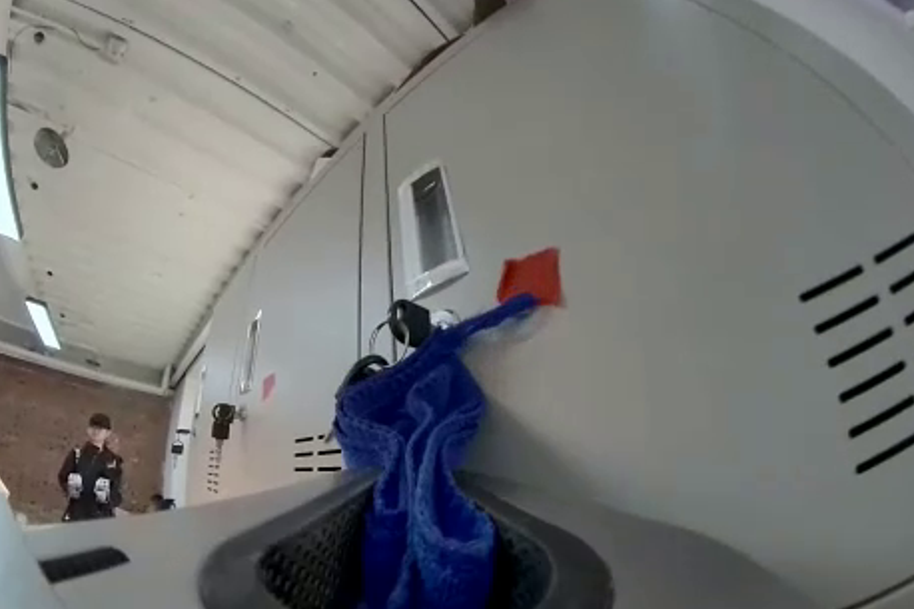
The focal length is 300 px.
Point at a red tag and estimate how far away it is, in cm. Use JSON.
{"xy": [531, 276], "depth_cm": 12.9}
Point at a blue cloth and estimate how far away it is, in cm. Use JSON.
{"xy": [418, 508], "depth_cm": 8.7}
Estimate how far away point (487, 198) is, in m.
0.159
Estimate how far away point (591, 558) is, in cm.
5.3
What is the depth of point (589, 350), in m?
0.104
